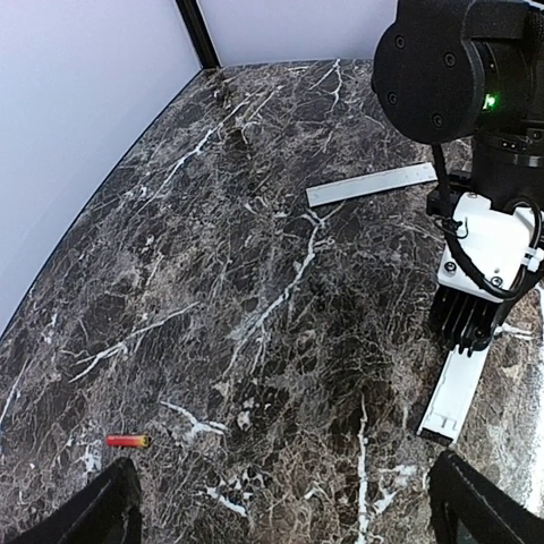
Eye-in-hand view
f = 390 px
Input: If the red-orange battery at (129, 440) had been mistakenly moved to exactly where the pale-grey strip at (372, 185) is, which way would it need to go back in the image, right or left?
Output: Left
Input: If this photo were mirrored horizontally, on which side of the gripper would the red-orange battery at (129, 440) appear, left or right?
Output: Right
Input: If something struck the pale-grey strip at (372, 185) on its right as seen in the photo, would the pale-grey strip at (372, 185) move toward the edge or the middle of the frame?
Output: The middle
